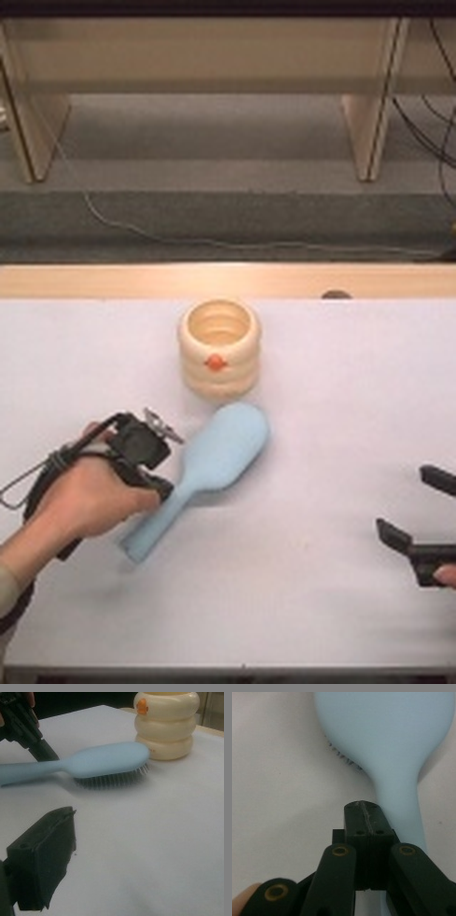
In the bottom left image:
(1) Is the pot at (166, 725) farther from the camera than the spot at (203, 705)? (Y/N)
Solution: N
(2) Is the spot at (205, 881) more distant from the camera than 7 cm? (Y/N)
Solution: Y
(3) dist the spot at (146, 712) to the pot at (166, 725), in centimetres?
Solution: ~3.6 cm
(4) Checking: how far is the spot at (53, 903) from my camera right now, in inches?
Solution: ~6.6 in
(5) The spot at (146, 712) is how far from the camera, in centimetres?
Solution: ~29.8 cm
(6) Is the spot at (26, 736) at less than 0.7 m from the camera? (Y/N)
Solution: Y
